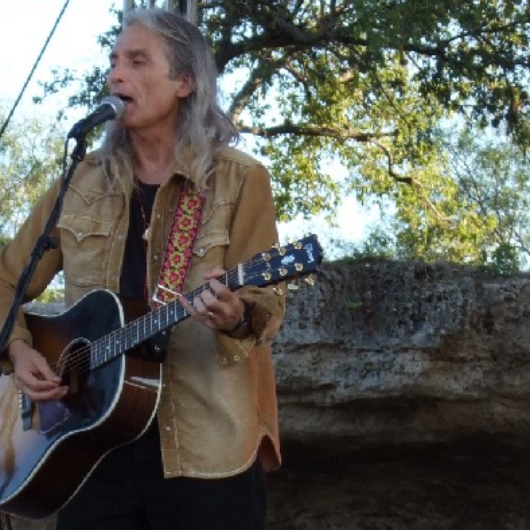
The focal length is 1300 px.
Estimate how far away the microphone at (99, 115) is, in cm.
359.8
